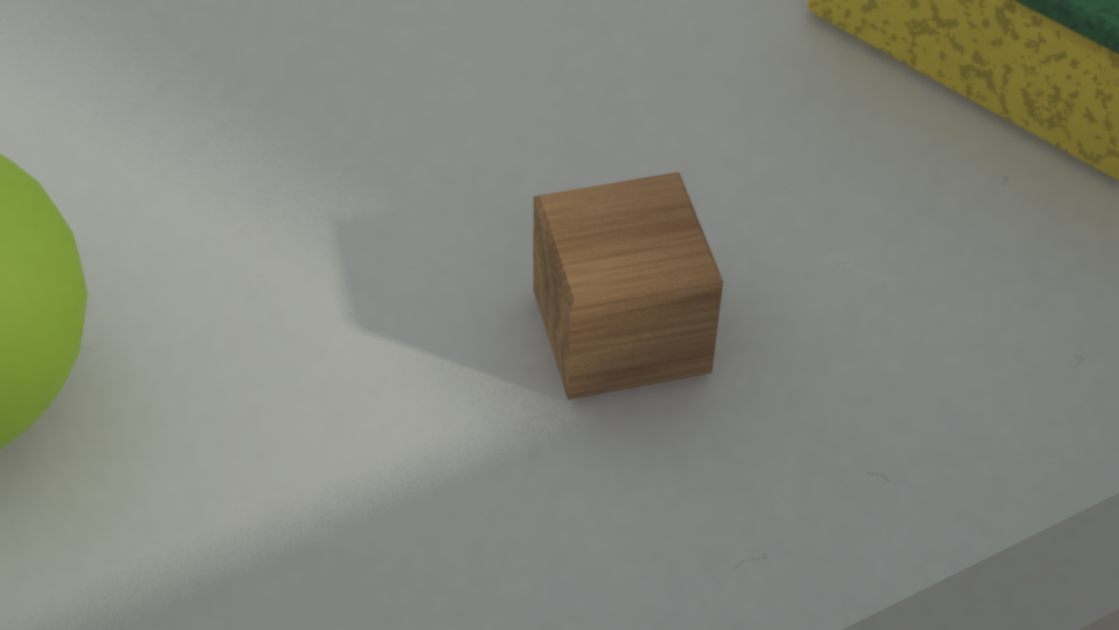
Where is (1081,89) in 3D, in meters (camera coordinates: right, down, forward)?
(0.104, -0.045, 0.375)

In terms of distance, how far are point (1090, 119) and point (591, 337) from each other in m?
0.119

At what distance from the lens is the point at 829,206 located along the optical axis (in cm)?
37.9

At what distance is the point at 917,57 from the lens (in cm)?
40.1

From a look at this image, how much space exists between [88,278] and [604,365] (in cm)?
10.3

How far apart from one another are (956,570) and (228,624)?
0.124 m

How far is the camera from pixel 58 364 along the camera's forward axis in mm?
318

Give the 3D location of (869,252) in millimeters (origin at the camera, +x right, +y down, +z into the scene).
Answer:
(61, -12, 371)

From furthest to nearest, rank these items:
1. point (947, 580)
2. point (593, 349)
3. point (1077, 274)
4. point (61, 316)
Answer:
point (1077, 274)
point (593, 349)
point (61, 316)
point (947, 580)

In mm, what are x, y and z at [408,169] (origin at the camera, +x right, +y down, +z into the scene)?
(-31, -30, 384)

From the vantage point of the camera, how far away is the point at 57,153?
1.266 feet

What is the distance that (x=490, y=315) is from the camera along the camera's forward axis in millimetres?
360

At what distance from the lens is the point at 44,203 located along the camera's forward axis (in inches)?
12.59

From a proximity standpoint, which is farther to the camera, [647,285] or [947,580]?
[647,285]

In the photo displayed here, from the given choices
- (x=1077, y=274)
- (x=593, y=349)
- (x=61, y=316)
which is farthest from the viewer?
(x=1077, y=274)

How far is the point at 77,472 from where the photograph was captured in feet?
1.098

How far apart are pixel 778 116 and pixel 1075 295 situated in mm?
73

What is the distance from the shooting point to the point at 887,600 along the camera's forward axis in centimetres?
32.0

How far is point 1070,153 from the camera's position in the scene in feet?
1.270

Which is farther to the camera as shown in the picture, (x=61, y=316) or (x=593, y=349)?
(x=593, y=349)

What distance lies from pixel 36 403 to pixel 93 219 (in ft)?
0.217

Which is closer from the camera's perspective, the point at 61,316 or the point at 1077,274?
the point at 61,316

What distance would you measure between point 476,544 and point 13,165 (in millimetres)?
102
